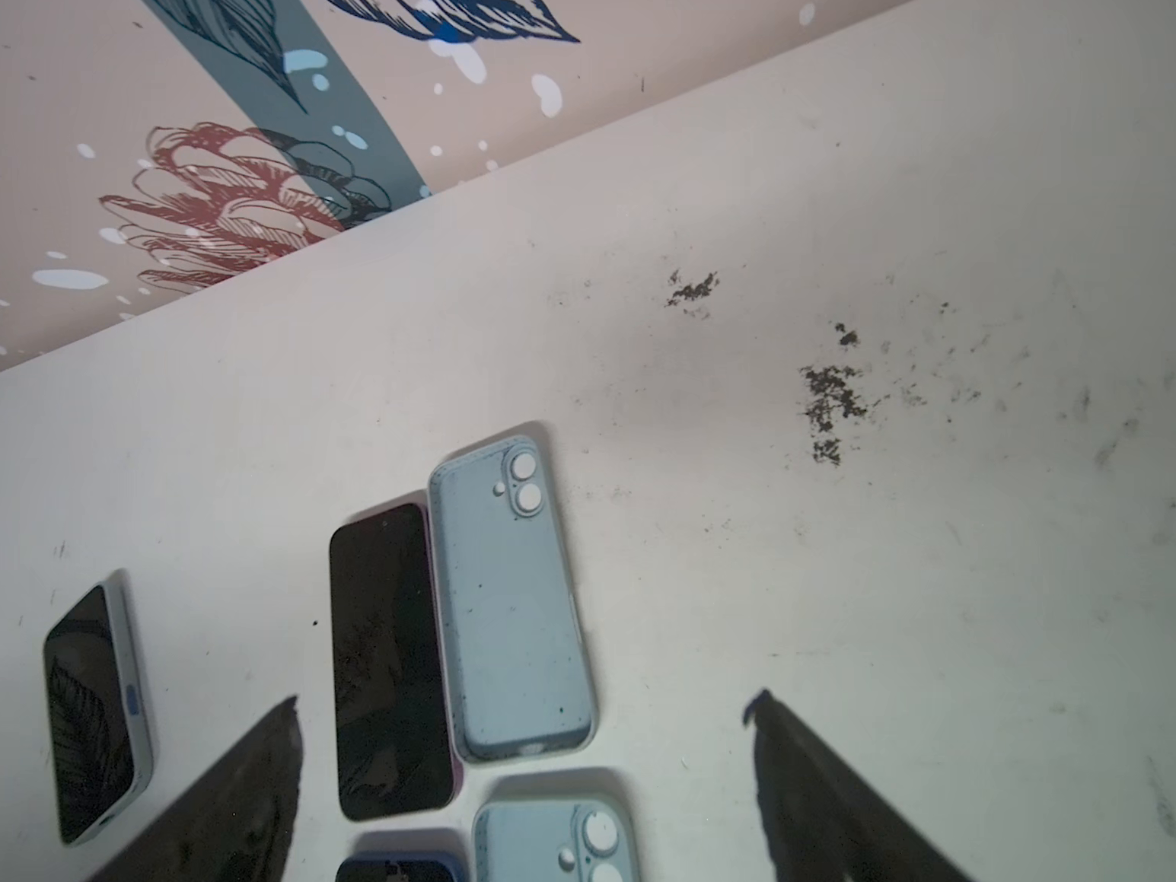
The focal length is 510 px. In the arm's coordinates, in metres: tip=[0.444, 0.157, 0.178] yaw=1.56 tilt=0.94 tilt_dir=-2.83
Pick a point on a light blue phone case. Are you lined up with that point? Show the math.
Light blue phone case: pixel (518, 678)
Where the gripper would land, going straight down: (673, 697)
Gap right in the picture ≈ -0.075 m
Gap up in the picture ≈ 0.006 m
Picture right, in the arm's axes = (cos(yaw), sin(yaw)) = (cos(1.56), sin(1.56)) = (0.011, 1.000)
Picture up, in the arm's axes = (-sin(yaw), cos(yaw)) = (-1.000, 0.011)
Move = gap right × picture right + gap up × picture up = -0.075 × (0.011, 1.000) + 0.006 × (-1.000, 0.011) = (-0.007, -0.075) m
New position = tip + move = (0.444, 0.157) + (-0.007, -0.075) = (0.437, 0.082) m
Length of the move = √((-0.007)² + (-0.075)²) = 0.075 m
Lined up (within 0.02 m)? 0.075 ≥ 0.02, so no
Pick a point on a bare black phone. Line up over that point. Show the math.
Bare black phone: pixel (396, 767)
Where the gripper would land, going straight down: (673, 697)
Gap right in the picture ≈ -0.141 m
Gap up in the picture ≈ -0.034 m
Picture right, in the arm's axes = (cos(yaw), sin(yaw)) = (cos(1.56), sin(1.56)) = (0.011, 1.000)
Picture up, in the arm's axes = (-sin(yaw), cos(yaw)) = (-1.000, 0.011)
Move = gap right × picture right + gap up × picture up = -0.141 × (0.011, 1.000) + (-0.034) × (-1.000, 0.011) = (0.032, -0.141) m
New position = tip + move = (0.444, 0.157) + (0.032, -0.141) = (0.476, 0.016) m
Length of the move = √(0.032² + (-0.141)²) = 0.145 m
Lined up already (within 0.02 m)? 0.145 ≥ 0.02, so no
